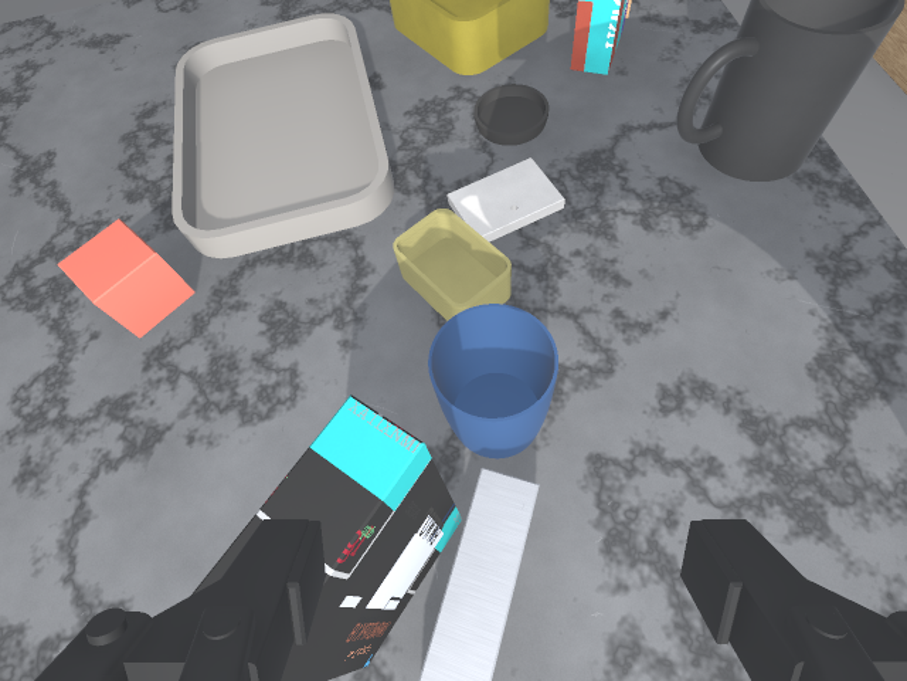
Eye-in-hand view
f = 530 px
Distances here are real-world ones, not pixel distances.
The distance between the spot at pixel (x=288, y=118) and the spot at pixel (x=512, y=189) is 20.8 centimetres.
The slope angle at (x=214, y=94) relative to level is 0°.
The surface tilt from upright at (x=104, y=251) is 90°.
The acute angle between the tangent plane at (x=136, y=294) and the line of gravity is 0°.
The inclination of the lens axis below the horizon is 62°.
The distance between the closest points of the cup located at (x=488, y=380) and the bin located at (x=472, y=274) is 3.0 centimetres.
